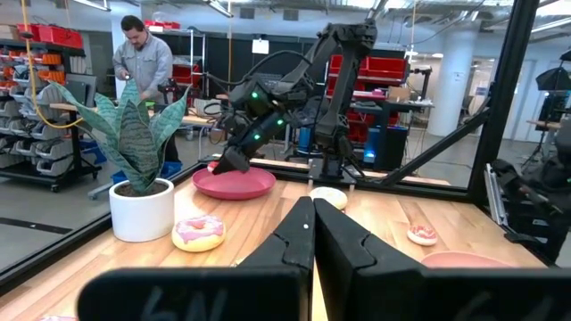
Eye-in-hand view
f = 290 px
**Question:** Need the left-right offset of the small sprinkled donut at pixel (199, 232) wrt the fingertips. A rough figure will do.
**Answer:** Left by 15cm

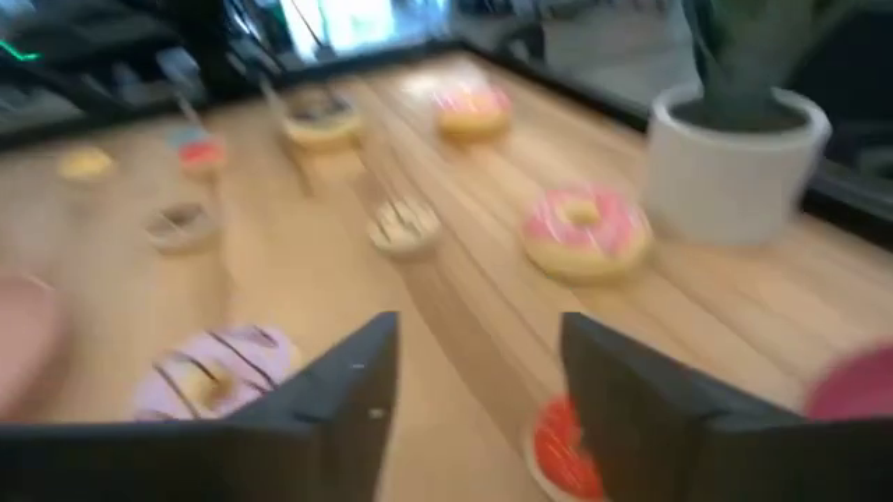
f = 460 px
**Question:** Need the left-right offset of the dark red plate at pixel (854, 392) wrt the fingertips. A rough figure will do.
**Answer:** Right by 17cm

